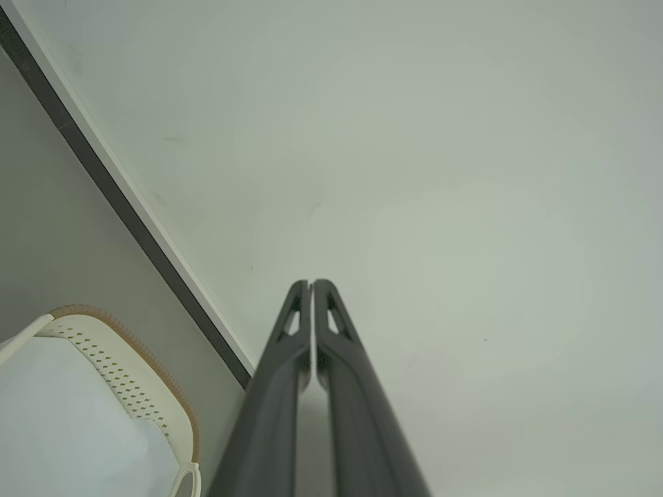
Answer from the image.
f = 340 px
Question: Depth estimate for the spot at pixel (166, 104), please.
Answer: Approximately 54.3 cm.

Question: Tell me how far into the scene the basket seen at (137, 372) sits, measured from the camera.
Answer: Approximately 43.6 cm.

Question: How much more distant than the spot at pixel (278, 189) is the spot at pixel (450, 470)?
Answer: Approximately 35.2 cm.

